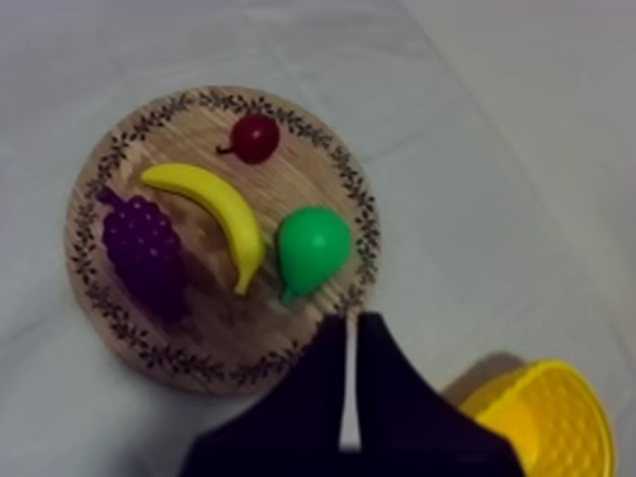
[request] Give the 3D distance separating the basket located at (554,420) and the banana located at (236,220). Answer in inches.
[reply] 15.4 in
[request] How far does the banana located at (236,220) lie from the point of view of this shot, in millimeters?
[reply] 438 mm
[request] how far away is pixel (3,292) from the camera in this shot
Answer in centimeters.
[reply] 38.8 cm
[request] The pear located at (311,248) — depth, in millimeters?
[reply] 425 mm
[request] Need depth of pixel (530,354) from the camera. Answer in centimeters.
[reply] 51.7 cm
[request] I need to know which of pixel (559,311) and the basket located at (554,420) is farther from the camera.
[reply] pixel (559,311)
